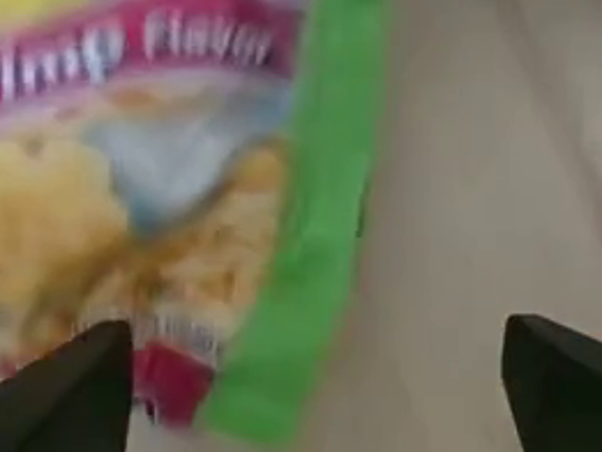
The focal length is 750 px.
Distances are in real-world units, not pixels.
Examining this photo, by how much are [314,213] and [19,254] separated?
52 mm

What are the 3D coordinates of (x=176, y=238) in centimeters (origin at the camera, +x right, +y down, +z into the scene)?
(-2.2, 0.2, 13.0)

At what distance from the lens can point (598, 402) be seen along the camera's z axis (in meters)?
0.085

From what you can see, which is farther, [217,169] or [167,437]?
[167,437]

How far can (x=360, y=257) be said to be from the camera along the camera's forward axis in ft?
0.525

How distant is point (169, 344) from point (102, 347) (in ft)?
0.123

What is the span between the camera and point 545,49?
0.539ft

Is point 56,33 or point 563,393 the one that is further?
point 56,33

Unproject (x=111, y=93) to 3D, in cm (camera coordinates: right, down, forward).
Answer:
(-3.2, -2.3, 12.5)

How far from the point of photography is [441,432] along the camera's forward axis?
152 mm

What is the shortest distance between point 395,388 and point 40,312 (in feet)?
0.237

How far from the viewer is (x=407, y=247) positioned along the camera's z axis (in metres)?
0.160

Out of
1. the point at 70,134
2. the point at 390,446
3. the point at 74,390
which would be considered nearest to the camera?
the point at 74,390

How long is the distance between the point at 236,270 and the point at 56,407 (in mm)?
59

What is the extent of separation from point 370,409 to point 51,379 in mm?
87

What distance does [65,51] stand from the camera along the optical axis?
0.124 m

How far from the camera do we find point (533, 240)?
157 mm

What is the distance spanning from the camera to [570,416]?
0.090 m

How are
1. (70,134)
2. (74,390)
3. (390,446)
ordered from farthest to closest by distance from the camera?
(390,446), (70,134), (74,390)

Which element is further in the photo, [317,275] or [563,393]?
[317,275]

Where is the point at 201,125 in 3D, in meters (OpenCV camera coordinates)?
(-0.017, -0.017, 0.128)

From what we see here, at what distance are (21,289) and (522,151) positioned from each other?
104 millimetres

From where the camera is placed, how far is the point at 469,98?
0.164 metres
